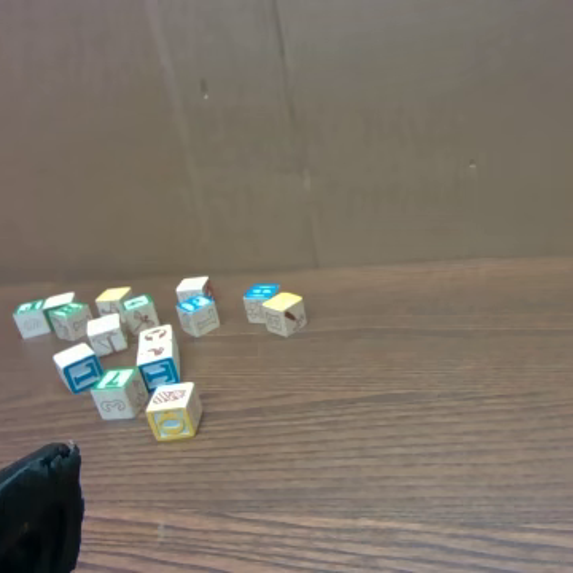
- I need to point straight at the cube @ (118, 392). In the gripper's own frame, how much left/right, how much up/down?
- 19.1 cm left / 17.7 cm down.
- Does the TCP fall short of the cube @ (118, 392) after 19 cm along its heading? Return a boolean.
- True
